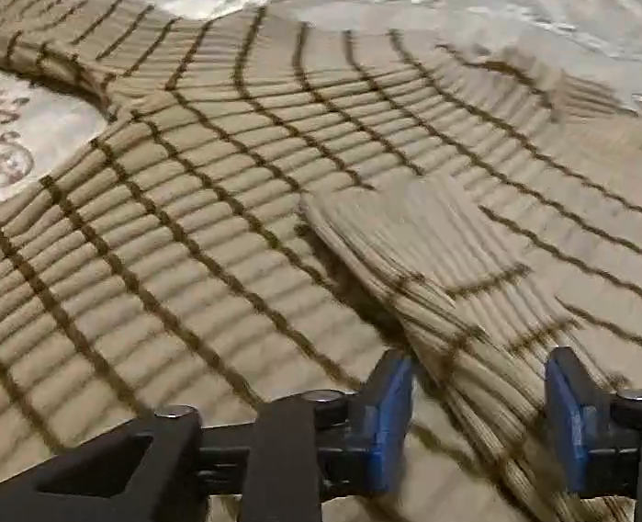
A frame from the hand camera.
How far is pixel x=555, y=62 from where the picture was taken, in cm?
39.7

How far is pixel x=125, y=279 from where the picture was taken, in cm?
22.7

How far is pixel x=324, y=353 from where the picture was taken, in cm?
21.3

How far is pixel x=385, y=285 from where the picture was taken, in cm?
22.1

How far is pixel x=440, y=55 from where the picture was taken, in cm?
34.6

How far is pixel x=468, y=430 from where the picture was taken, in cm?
18.6

